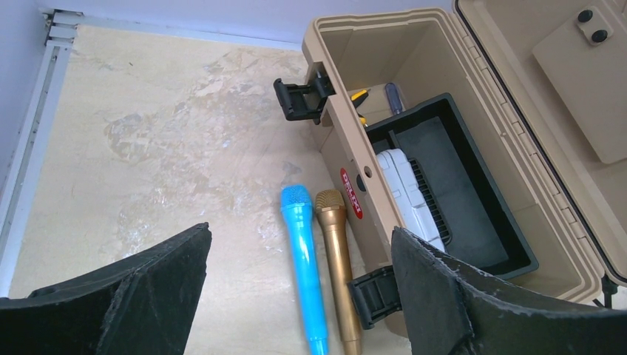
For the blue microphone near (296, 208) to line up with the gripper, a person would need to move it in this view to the right.
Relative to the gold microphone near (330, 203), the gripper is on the left.
